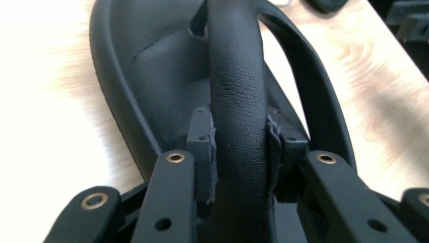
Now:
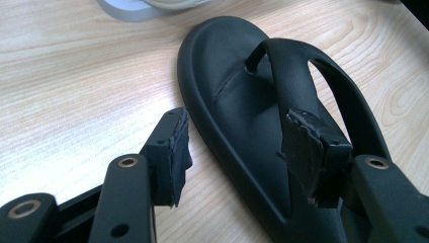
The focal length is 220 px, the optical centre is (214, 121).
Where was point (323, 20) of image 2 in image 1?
[323, 43]
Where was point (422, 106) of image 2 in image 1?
[402, 130]
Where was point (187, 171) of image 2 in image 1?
hidden
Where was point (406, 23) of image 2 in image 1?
[398, 57]
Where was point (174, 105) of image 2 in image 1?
hidden
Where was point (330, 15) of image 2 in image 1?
[330, 39]
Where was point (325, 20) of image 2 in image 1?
[325, 43]
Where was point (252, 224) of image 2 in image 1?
hidden
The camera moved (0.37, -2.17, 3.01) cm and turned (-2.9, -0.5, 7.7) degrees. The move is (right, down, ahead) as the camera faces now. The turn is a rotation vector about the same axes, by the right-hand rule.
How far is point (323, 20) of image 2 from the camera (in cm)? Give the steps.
Same point in image 1: (323, 43)
Lens distortion: small
Without the rotation = (323, 43) rotated by (2.9, 0.5, -7.7) degrees = (315, 15)
Disparity in x = 315 - 323 = -8 px, too small to triangulate
Depth by eye ≈ 29.6 cm
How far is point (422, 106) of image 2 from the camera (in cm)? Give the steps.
Same point in image 1: (402, 130)
Lens distortion: small
Without the rotation = (402, 130) rotated by (2.9, 0.5, -7.7) degrees = (405, 93)
Disparity in x = 405 - 422 = -17 px
Pixels from centre = 405 - 214 = 191 px
Depth = (focal length * move right - pixels from centre * move ahead) / disparity = (220 * 0.37 - 191 * 3.01) / (-17) = (81.4 - 574.91) / (-17) = -493.51 / (-17) = 29.0 cm
